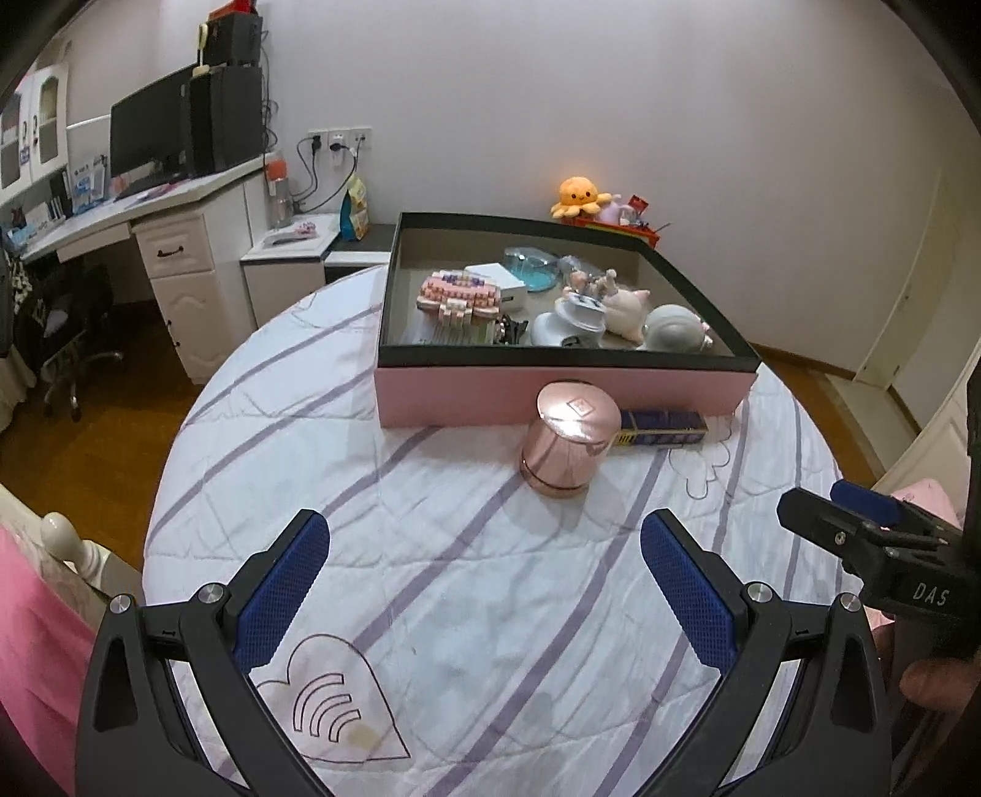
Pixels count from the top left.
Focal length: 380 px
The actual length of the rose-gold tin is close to 0.06 meters.
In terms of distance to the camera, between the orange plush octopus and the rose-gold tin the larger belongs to the orange plush octopus.
